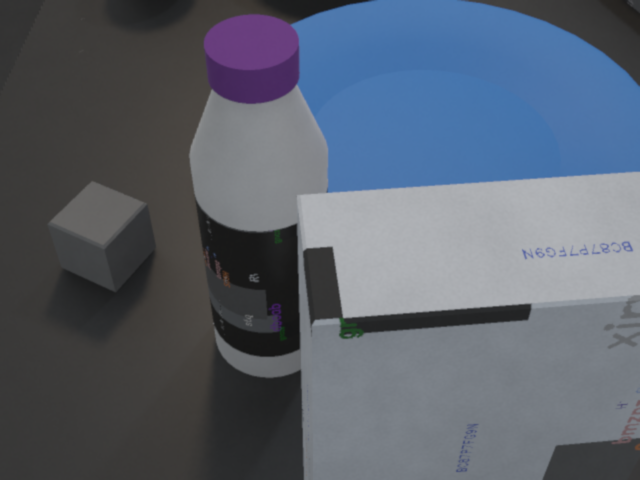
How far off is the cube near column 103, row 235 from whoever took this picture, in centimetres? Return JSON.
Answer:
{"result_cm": 38.3}
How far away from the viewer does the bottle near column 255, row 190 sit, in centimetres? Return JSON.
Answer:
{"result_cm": 29.1}
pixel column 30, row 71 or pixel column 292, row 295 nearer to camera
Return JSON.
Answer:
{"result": "pixel column 292, row 295"}
